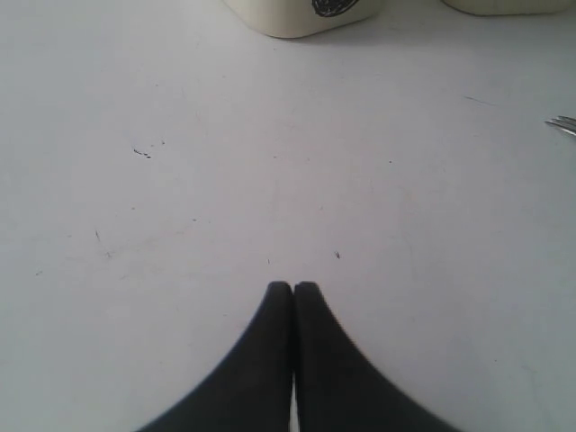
Query: What's the distance from my viewpoint to the point seen at column 181, row 180?
Result: approx. 25.8 centimetres
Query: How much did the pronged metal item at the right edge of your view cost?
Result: I can't tell its price from the photo.
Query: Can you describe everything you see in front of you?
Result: A pale, scuffed surface fills most of the view, with the dark jaws of my gripper at the bottom. Two cream-coloured objects are cut off by the top edge, one with a dark patch on it. The metal prongs of what looks like a fork poke in from the right.
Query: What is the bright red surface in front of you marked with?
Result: It's white, with dark scuffs and scratches.
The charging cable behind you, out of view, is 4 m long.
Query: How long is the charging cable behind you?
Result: The charging cable is 4 m long.
